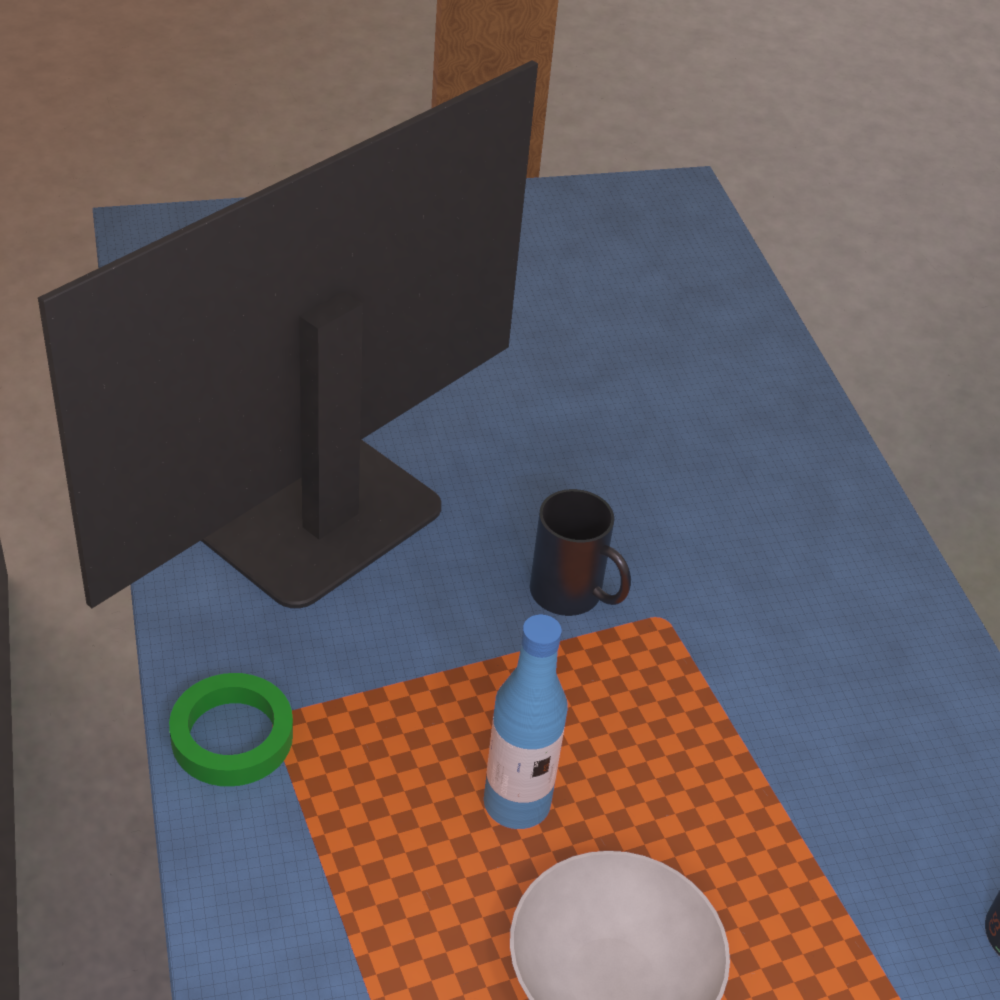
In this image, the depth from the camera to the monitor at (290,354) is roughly 4.7 ft.
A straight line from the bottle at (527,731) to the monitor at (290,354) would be 1.4 ft long.
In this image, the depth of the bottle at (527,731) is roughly 4.2 ft.
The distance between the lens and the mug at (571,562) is 4.9 ft.
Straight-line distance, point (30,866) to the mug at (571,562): 3.2 ft.
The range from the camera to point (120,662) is 7.6 ft.
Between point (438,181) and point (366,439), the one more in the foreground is point (438,181).
